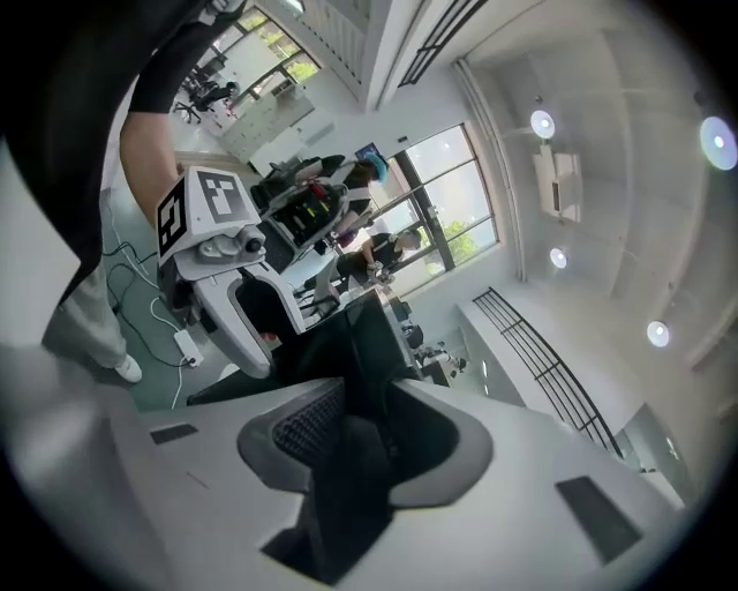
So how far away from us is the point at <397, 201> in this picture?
402.2 cm or so.
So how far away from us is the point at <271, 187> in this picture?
153.7 cm or so.
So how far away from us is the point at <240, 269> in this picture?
17.8 cm or so.
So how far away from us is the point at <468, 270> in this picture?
476.7 cm or so.
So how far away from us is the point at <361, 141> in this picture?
293.9 cm or so.
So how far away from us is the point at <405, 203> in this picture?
410.6 cm or so.
